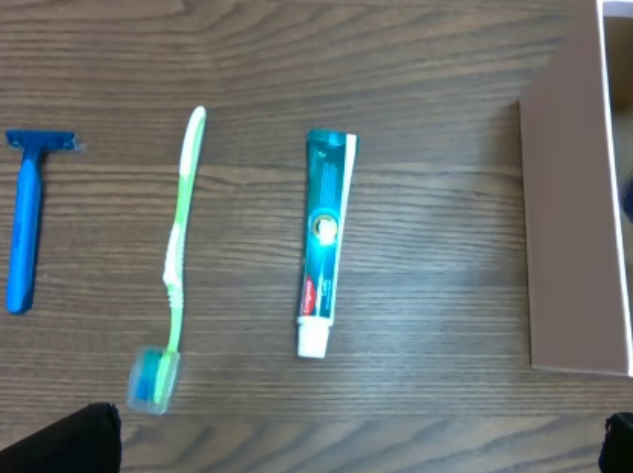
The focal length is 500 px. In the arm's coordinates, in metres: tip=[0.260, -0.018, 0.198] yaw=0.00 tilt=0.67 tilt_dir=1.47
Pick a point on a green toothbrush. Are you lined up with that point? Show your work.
Green toothbrush: pixel (158, 360)
Spot straight below the gripper: (334, 381)
Gap right in the image ≈ -0.101 m
Gap up in the image ≈ 0.012 m
Image right, in the arm's axes = (cos(yaw), sin(yaw)) = (cos(0.00), sin(0.00)) = (1.000, 0.000)
Image up, in the arm's axes = (-sin(yaw), cos(yaw)) = (0.000, 1.000)
Move = gap right · image right + gap up · image up = -0.101 · (1.000, 0.000) + 0.012 · (0.000, 1.000) = (-0.101, 0.012) m
Goal = tip + move = (0.260, -0.018) + (-0.101, 0.012) = (0.159, -0.006) m
Distance to move = √((-0.101)² + 0.012²) = 0.102 m
Lined up (within 0.02 m)? 0.102 ≥ 0.02, so no
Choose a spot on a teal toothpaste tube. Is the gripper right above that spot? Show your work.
Teal toothpaste tube: pixel (330, 146)
Spot straight below the gripper: (334, 381)
Gap right in the image ≈ -0.006 m
Gap up in the image ≈ 0.148 m
Image right, in the arm's axes = (cos(yaw), sin(yaw)) = (cos(0.00), sin(0.00)) = (1.000, 0.000)
Image up, in the arm's axes = (-sin(yaw), cos(yaw)) = (0.000, 1.000)
Move = gap right · image right + gap up · image up = -0.006 · (1.000, 0.000) + 0.148 · (0.000, 1.000) = (-0.006, 0.148) m
Goal = tip + move = (0.260, -0.018) + (-0.006, 0.148) = (0.254, 0.130) m
Distance to move = √((-0.006)² + 0.148²) = 0.148 m
Lined up (within 0.02 m)? 0.148 ≥ 0.02, so no
